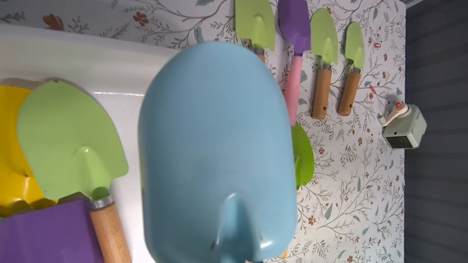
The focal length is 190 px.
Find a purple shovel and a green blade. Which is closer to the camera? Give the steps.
Purple shovel: pixel (294, 20), depth: about 29.2 cm
Green blade: pixel (324, 38), depth: about 33.8 cm
Comparison: 29.2 < 33.8
Answer: purple shovel
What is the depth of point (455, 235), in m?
0.48
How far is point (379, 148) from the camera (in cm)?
45.8
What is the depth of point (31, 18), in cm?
17.3
